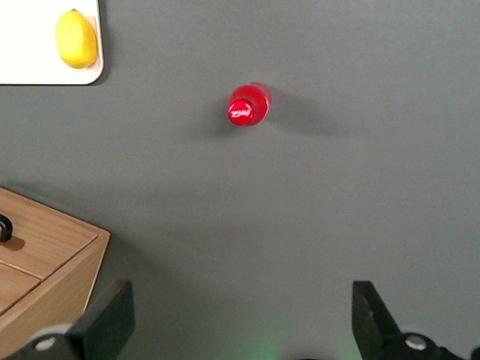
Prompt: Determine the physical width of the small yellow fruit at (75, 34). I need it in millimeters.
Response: 57 mm

